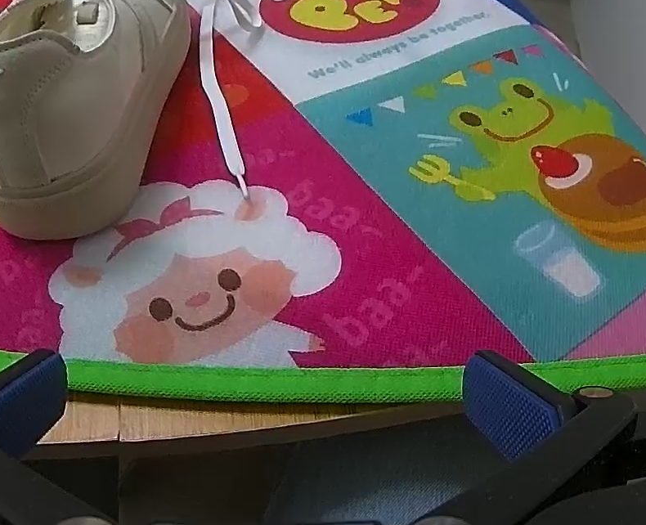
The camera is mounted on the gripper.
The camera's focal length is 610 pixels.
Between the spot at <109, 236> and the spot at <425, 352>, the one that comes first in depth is the spot at <425, 352>.
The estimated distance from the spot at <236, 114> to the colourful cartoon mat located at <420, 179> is eleven centimetres.
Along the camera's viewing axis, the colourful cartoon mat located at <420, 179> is twenty-nine centimetres out.
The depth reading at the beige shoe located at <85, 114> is twenty-four centimetres.
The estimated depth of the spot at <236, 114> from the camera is thirty-three centimetres.
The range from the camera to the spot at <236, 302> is twenty-five centimetres.
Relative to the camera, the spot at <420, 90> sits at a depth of thirty-four centimetres.
